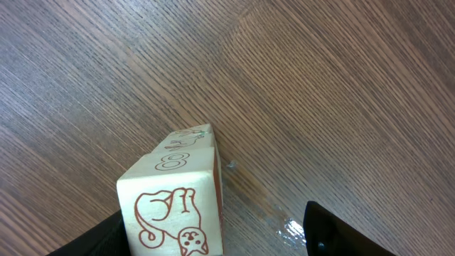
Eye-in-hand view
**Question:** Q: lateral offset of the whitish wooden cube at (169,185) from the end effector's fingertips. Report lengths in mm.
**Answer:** Left: 17 mm.

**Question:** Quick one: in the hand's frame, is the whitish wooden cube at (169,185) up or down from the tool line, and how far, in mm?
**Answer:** Up: 25 mm.

